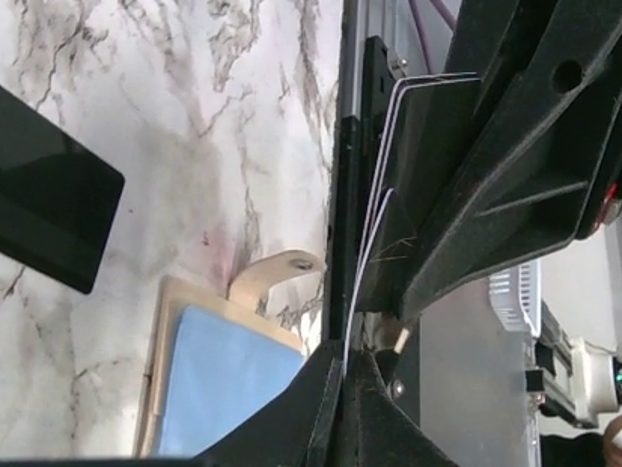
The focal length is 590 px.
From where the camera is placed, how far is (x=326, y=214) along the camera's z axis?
0.387 meters

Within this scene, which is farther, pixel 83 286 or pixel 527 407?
pixel 527 407

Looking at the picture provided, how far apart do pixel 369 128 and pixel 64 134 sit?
0.267 metres

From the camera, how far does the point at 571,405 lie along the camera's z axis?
0.943 m

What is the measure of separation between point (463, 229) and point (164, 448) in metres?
0.145

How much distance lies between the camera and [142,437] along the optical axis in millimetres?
231

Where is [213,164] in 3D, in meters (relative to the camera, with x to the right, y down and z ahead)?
(-0.048, -0.033, 0.300)

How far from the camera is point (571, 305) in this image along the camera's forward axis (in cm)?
230.7

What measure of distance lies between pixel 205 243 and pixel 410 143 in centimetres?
14.8

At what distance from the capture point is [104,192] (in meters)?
0.238

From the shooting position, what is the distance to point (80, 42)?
0.244 m

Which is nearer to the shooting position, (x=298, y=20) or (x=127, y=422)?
(x=127, y=422)

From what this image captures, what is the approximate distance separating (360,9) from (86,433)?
403 millimetres

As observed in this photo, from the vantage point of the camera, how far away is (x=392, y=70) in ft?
1.678

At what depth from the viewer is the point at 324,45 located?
429 mm

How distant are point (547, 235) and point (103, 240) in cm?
16.5

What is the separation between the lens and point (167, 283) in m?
0.258

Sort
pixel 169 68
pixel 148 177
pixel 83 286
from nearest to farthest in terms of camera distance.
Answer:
pixel 83 286
pixel 148 177
pixel 169 68

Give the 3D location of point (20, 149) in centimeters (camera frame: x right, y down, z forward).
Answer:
(-9.8, -2.8, 21.1)

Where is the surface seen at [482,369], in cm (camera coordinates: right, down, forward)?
(19.0, 15.0, 62.9)

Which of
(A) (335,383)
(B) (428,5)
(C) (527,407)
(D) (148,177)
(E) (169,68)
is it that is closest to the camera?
(A) (335,383)

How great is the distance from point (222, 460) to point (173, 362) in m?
0.174

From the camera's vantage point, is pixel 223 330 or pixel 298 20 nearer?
pixel 223 330
